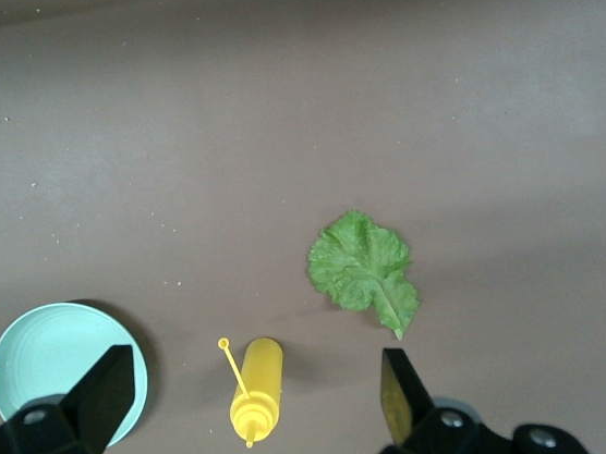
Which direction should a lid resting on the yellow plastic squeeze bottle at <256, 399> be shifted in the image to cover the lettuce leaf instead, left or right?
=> right
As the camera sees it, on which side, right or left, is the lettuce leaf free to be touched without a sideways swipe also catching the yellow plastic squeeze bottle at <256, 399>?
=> right
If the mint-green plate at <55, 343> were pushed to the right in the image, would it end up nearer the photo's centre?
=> yes
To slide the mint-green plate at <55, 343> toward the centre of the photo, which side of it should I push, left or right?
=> left
